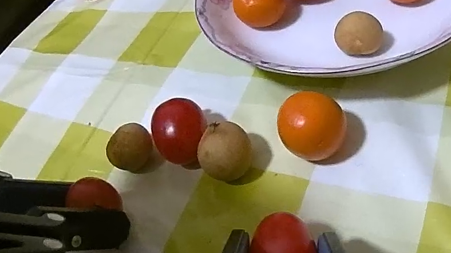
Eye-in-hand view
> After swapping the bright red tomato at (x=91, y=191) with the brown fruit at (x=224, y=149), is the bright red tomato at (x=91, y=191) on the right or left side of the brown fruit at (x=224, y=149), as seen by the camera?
right
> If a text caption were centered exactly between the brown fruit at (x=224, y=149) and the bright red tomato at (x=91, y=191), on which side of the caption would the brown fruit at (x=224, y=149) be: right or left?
right
